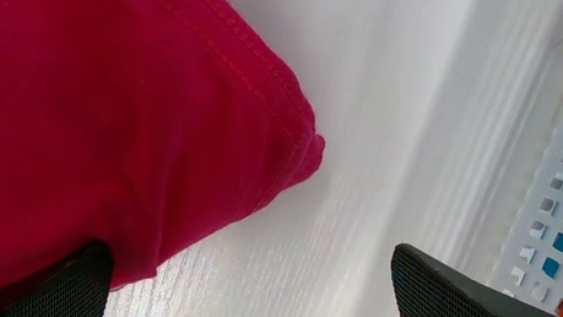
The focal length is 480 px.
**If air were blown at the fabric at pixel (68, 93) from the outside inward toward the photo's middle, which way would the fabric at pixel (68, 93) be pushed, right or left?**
Right

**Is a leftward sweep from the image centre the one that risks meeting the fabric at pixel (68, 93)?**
Yes

